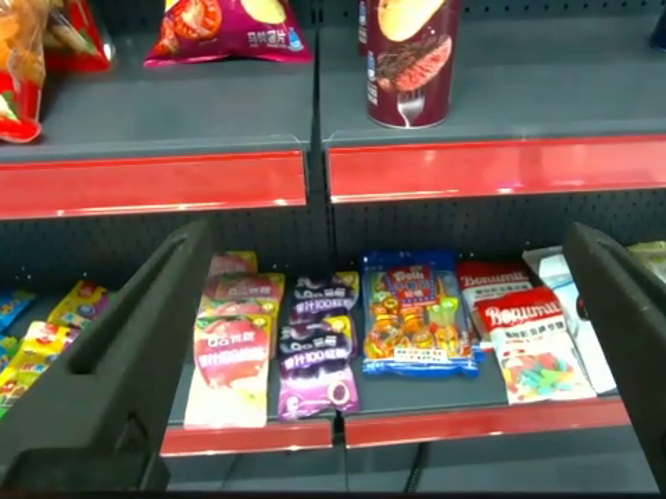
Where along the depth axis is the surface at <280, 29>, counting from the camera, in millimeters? ~444 mm
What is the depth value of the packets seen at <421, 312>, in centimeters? ~68.1 cm
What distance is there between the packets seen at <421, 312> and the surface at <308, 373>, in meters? ~0.193 m
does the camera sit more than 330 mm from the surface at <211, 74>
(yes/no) yes
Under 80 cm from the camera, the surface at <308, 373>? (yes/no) yes
